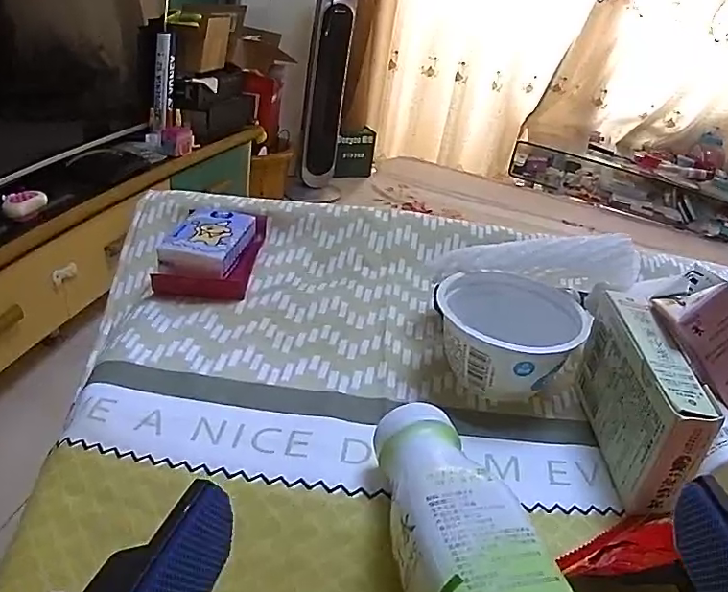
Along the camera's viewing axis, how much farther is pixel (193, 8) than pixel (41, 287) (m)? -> roughly 0.71 meters
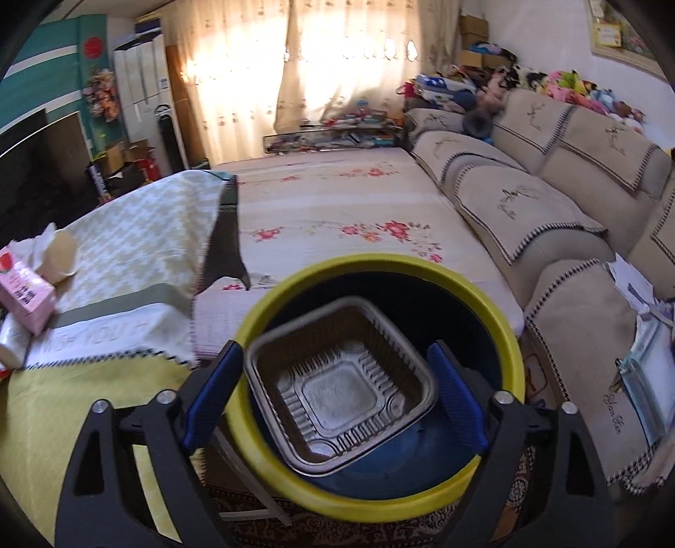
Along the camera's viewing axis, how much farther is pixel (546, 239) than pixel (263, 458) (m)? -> roughly 0.48 meters
